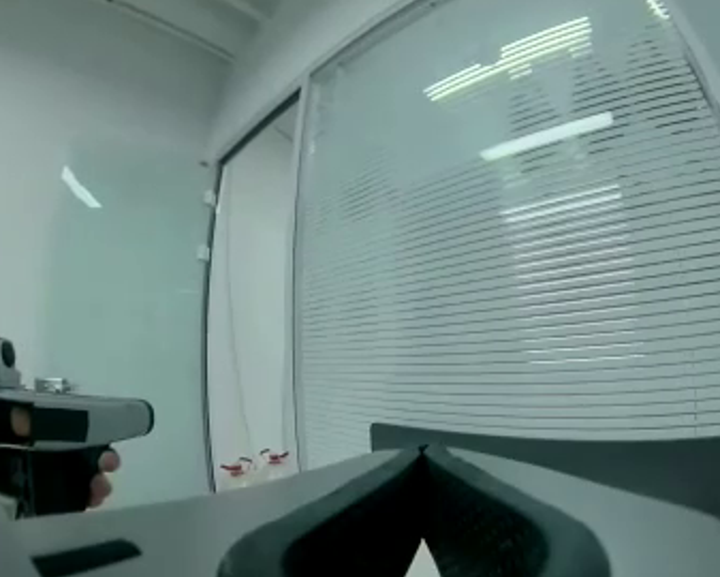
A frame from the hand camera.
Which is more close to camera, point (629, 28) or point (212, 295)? Point (629, 28) is closer to the camera.
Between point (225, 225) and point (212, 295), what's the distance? My estimate is 0.42 m.
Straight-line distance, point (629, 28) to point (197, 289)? Approximately 2.03 m.
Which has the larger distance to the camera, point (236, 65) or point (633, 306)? Probably point (236, 65).
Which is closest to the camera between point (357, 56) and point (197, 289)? point (357, 56)
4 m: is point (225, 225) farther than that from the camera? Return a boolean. False
